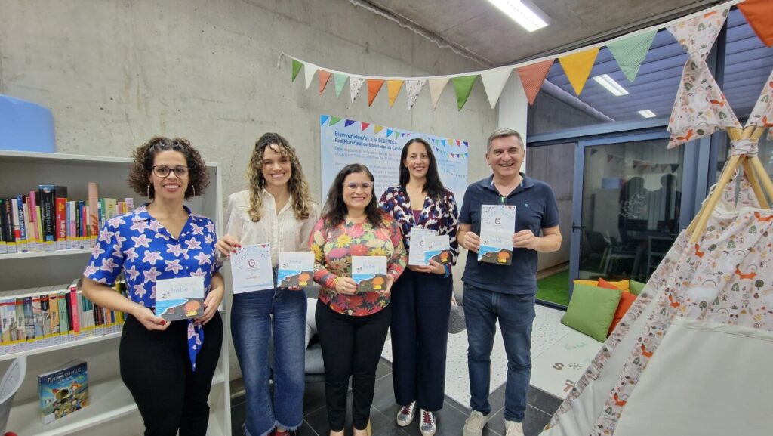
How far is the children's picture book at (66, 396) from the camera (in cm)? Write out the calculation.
Endpoints: (85, 361), (43, 423)
Physical span ≈ 36.3 cm
Span in the image = sqrt((85 - 43)^2 + (423 - 361)^2) = 75 px
Focal length ≈ 320 px
Depth = focal length * physical span / span in the image = 320 * 36.3 / 75 = 154.9 cm
